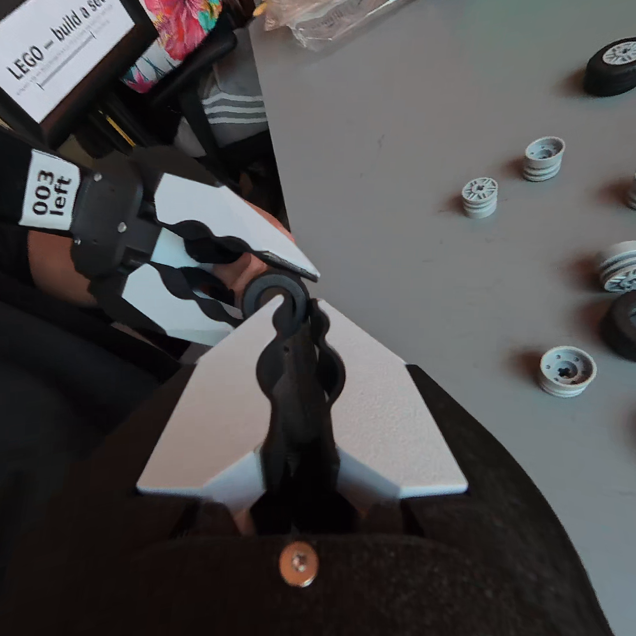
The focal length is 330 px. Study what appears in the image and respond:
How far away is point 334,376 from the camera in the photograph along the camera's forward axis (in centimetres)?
9.7

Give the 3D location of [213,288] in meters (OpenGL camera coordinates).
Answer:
(-0.066, 0.017, -0.208)

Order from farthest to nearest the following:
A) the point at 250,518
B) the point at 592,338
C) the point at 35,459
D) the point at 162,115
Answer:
the point at 162,115
the point at 35,459
the point at 250,518
the point at 592,338

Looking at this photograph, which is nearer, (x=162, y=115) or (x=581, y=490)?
(x=581, y=490)

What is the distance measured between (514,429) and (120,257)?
0.701ft

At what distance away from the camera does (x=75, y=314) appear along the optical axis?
32.6cm

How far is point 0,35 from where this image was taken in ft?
1.058

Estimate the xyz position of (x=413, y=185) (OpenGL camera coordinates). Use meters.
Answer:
(0.065, 0.089, -0.236)

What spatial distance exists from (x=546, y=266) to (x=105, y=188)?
9.51 inches

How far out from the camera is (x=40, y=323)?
26.1cm

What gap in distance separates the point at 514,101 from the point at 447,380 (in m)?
0.202

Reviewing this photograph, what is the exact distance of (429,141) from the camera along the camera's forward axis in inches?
9.88

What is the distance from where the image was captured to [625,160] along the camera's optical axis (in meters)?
0.186

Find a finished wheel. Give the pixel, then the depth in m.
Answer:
(621, 65), 0.199 m

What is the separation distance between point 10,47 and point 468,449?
0.514 meters

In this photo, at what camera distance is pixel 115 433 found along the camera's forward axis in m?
0.072

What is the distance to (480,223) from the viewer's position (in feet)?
0.661

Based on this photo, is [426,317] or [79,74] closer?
[426,317]
